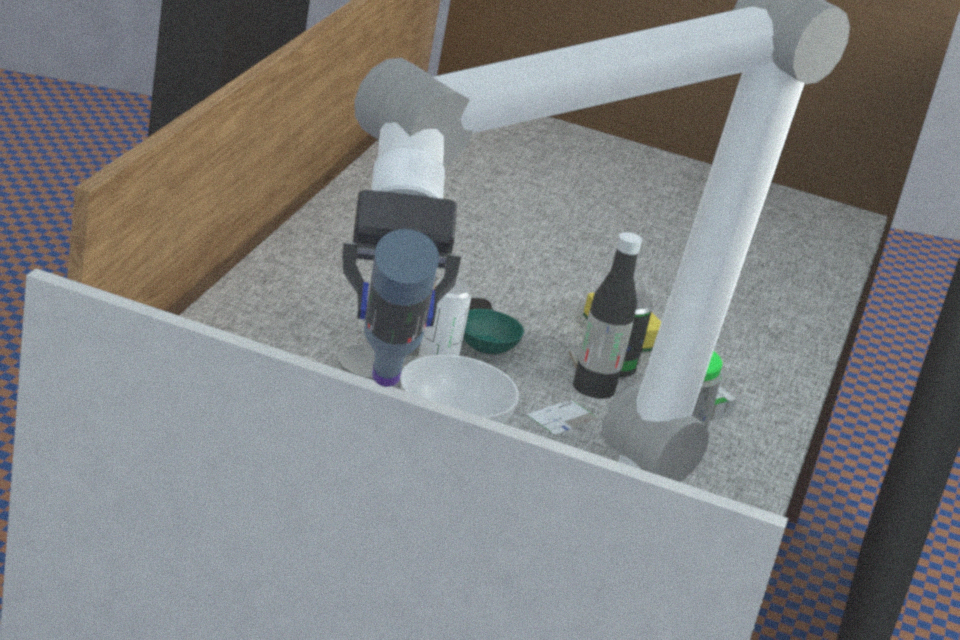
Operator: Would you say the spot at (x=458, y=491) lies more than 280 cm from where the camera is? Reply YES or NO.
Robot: NO
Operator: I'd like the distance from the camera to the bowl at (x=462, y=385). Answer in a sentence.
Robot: Along the camera's viewing axis, the bowl at (x=462, y=385) is 243 cm out.
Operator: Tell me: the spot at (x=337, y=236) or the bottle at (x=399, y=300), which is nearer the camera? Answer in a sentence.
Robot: Of the spot at (x=337, y=236) and the bottle at (x=399, y=300), the shallower in depth is the bottle at (x=399, y=300).
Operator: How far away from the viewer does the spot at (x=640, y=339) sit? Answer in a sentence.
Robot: Along the camera's viewing axis, the spot at (x=640, y=339) is 255 cm out.
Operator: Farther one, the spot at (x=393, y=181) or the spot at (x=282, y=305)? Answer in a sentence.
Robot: Between the spot at (x=282, y=305) and the spot at (x=393, y=181), the one that lies farther from the camera is the spot at (x=282, y=305).
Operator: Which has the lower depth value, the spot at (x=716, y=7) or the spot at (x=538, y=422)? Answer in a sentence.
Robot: The spot at (x=716, y=7) and the spot at (x=538, y=422) differ in depth, and the closer of them is the spot at (x=538, y=422).
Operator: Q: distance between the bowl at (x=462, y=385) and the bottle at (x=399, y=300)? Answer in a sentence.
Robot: From the bowl at (x=462, y=385) to the bottle at (x=399, y=300) it is 70 cm.
